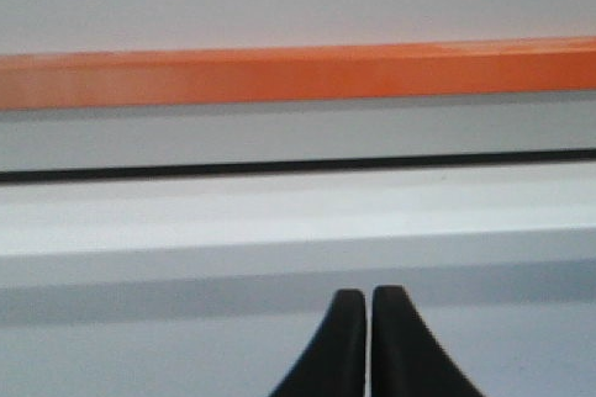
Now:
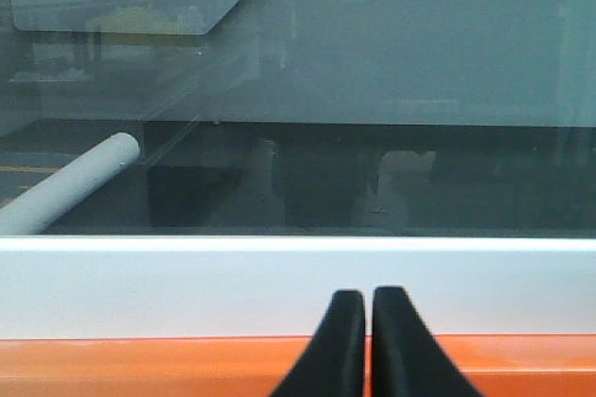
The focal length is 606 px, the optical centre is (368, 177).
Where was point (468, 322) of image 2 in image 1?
[444, 27]
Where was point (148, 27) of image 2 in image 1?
out of view
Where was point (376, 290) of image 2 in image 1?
on the gripper
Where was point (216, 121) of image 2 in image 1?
out of view
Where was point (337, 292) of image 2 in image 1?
on the gripper
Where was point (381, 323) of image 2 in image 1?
on the gripper
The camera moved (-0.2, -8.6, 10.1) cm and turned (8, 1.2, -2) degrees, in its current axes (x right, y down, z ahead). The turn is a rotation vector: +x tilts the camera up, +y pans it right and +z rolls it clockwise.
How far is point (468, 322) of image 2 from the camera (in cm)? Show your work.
In image 1: (444, 27)
Lens distortion: small
Without the rotation = (444, 27) rotated by (-8, -1.2, 2) degrees = (433, 117)
Disparity in y = 117 - 322 = -205 px
Pixels from centre = 117 - 177 = -60 px
Depth = (focal length * move down - pixels from centre * move ahead) / disparity = (606 * (-8.6) - (-60) * 10.1) / (-205) = (-5211.6 - (-606)) / (-205) = -4605.6 / (-205) = 22.5 cm
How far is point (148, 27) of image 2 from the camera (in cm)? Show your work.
In image 1: out of view, so can't triangulate
Depth ≈ 85.6 cm
